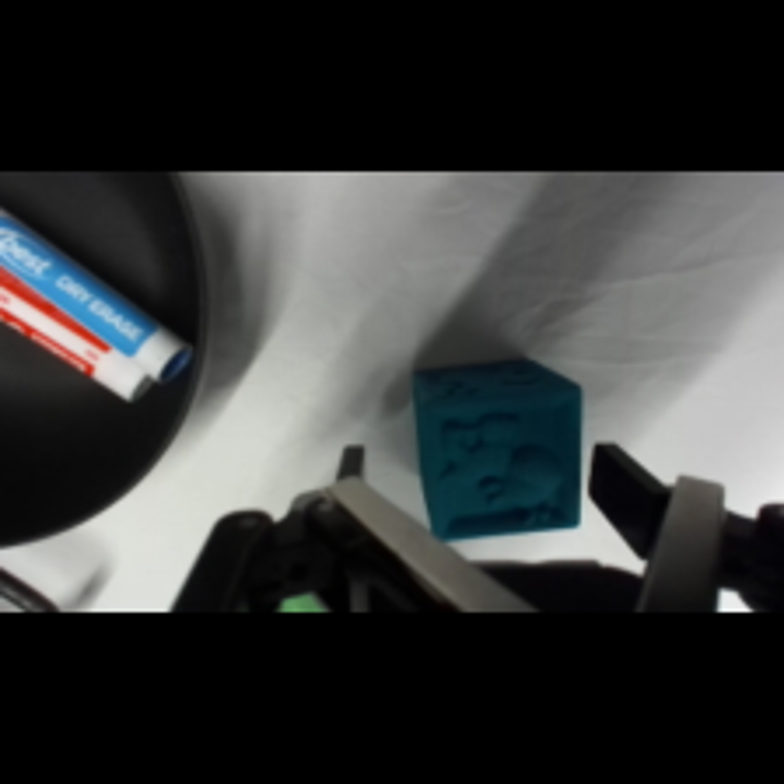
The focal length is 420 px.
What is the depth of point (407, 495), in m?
0.207
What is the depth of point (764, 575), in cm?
9.5
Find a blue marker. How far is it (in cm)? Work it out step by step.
Pixel: (29, 257)
Edges: (72, 318), (99, 281)
Apparent size = sqrt((99 - 72)**2 + (318 - 281)**2) = 46 px
Actual size ~ 1.7 cm
Distance = focal length * actual size / apparent size = 420 * 1.7 / 46 = 15.5 cm
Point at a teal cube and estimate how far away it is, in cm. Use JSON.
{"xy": [498, 446], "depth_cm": 15.0}
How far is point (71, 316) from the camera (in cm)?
15.8
